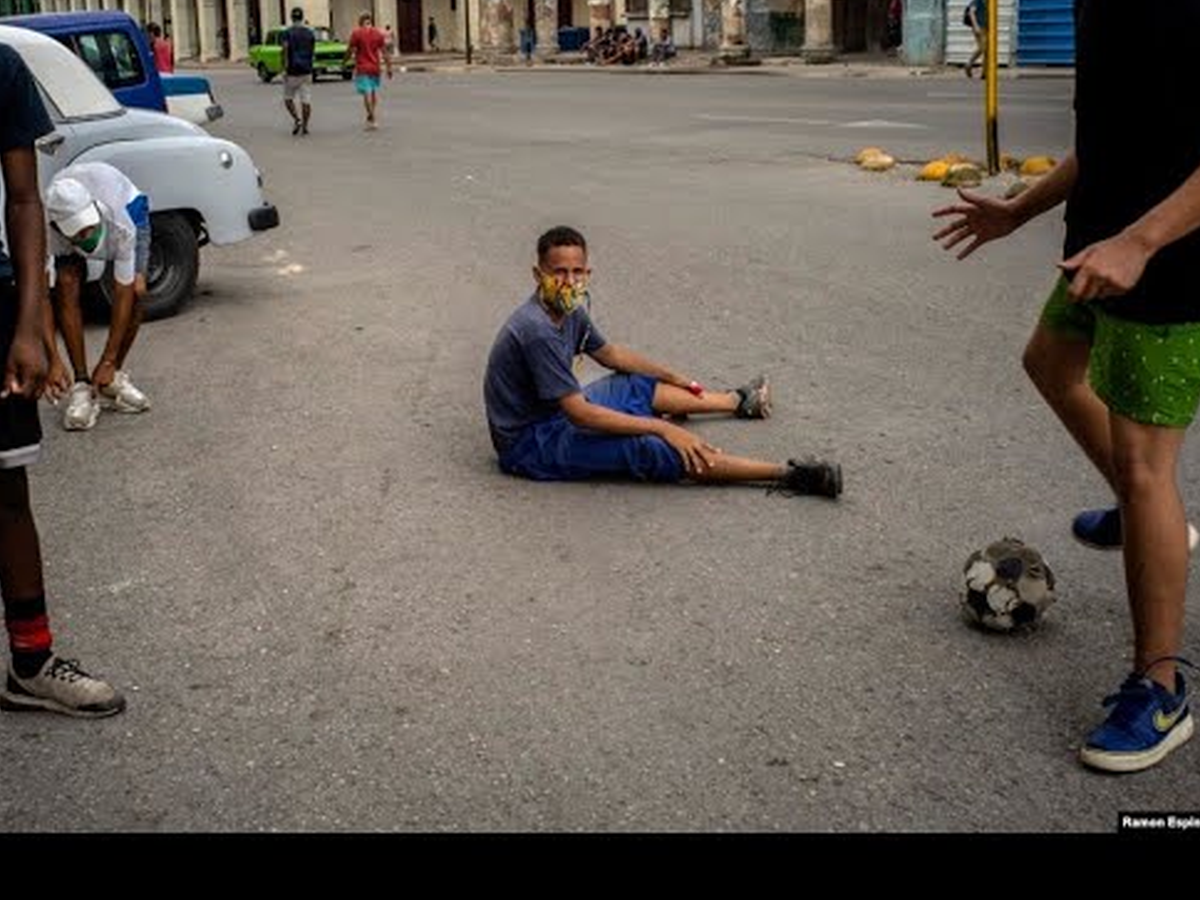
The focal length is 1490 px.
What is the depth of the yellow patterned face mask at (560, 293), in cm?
520.5
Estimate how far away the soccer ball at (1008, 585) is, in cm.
387.3
